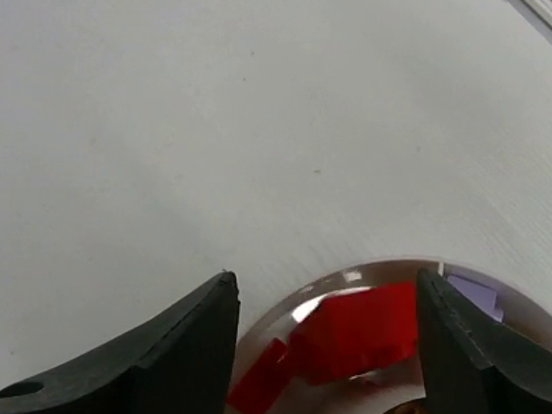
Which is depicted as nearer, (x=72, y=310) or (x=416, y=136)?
(x=72, y=310)

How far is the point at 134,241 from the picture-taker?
28.1 cm

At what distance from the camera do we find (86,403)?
0.227 ft

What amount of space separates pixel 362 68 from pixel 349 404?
0.198 meters

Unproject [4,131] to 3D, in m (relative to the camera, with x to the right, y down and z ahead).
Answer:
(-0.135, -0.038, 0.295)

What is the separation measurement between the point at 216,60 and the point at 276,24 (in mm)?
40

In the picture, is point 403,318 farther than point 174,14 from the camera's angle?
No

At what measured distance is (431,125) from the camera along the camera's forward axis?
0.298 m

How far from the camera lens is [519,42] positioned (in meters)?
0.312

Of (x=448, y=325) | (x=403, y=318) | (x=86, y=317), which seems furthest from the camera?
(x=86, y=317)

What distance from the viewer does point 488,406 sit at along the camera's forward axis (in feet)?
0.227

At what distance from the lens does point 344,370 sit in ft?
0.574

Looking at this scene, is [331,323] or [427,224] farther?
[427,224]

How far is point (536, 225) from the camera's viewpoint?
0.284m

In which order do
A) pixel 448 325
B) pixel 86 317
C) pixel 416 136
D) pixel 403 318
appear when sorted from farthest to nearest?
pixel 416 136
pixel 86 317
pixel 403 318
pixel 448 325

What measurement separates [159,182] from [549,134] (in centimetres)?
21.7

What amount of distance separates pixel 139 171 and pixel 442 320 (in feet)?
0.709

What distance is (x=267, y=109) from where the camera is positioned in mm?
300

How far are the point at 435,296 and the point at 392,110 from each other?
0.200m

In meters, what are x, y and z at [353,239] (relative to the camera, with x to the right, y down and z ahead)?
(0.040, 0.017, 0.281)

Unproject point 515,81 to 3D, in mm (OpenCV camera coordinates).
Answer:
(139, -74, 306)

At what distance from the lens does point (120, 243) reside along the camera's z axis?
0.280 m

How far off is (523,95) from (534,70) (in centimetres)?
1.9
